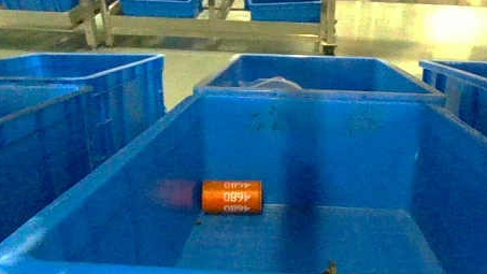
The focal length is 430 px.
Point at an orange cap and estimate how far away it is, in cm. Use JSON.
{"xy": [226, 197], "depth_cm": 57.2}
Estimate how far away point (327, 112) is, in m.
0.571
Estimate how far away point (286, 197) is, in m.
0.612
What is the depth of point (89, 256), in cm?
26.1
